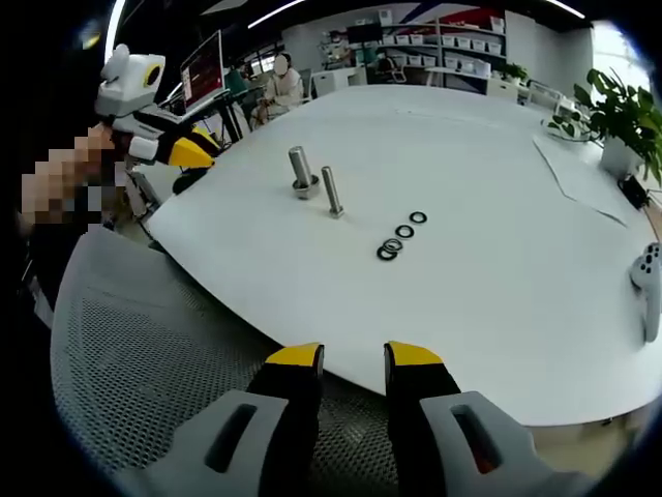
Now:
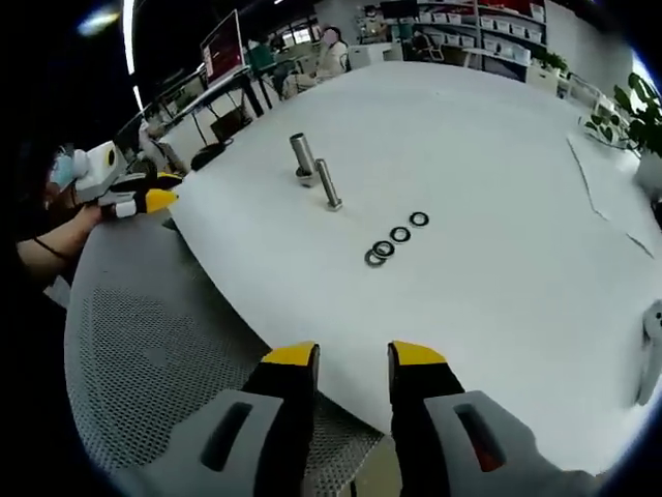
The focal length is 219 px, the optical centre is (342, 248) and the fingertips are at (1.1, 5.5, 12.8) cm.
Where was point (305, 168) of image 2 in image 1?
[302, 180]
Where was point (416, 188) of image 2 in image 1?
[410, 193]
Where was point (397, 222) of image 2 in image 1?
[399, 221]
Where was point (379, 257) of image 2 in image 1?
[390, 252]
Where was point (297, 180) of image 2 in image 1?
[293, 193]
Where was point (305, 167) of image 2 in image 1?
[302, 179]
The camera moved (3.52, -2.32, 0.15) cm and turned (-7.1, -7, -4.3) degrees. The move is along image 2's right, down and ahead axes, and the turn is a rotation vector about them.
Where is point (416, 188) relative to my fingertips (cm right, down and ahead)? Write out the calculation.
Match in image 1: (410, 193)
Lens distortion: small
Without the rotation = (410, 193) rotated by (7.1, 7, 4.3) degrees = (450, 166)
Shift in x = 450 - 416 = 34 px
Pixels from centre = 450 - 342 = 108 px
Depth = (focal length * move right - pixels from centre * move ahead) / shift = (219 * 3.52 - 108 * 0.15) / 34 = (770.88 - 16.2) / 34 = 754.68 / 34 = 22.2 cm
Right of the camera: about 8.1 cm
Down from the camera: about -6.5 cm
Offset = (right, down, depth) - fingertips = (8.1, -6.5, 22.2) - (1.1, 5.5, 12.8) = (7.0, -12.0, 9.4) cm
Between the fingers? no
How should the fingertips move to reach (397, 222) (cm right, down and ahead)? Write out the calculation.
Match in image 1: (399, 221)
Lens distortion: small
Without the rotation = (399, 221) rotated by (7.1, 7, 4.3) degrees = (433, 197)
Shift in x = 433 - 397 = 36 px
Pixels from centre = 433 - 342 = 91 px
Depth = (focal length * move right - pixels from centre * move ahead) / shift = (219 * 3.52 - 91 * 0.15) / 36 = (770.88 - 13.65) / 36 = 757.23 / 36 = 21.0 cm
Right of the camera: about 5.5 cm
Down from the camera: about -2.6 cm
Offset = (right, down, depth) - fingertips = (5.5, -2.6, 21.0) - (1.1, 5.5, 12.8) = (4.4, -8.1, 8.2) cm
Between the fingers? no
